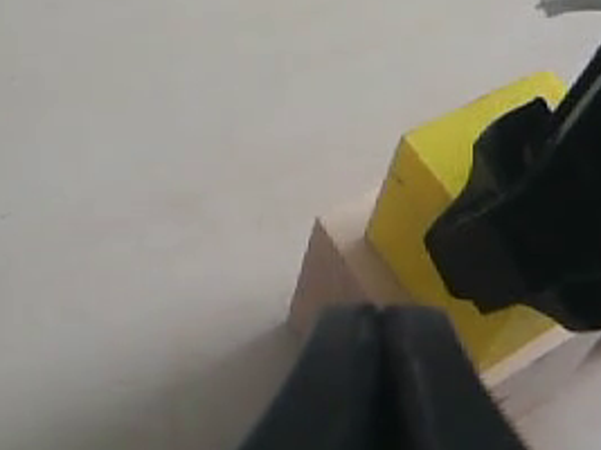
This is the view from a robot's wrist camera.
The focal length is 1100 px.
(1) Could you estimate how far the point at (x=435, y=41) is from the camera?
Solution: Roughly 535 millimeters
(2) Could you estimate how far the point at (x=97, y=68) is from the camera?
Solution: Roughly 501 millimeters
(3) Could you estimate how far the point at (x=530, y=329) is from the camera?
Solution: Roughly 347 millimeters
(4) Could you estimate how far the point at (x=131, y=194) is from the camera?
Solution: Roughly 470 millimeters
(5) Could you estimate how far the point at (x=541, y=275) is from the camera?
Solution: Roughly 282 millimeters
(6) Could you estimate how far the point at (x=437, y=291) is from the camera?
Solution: Roughly 348 millimeters
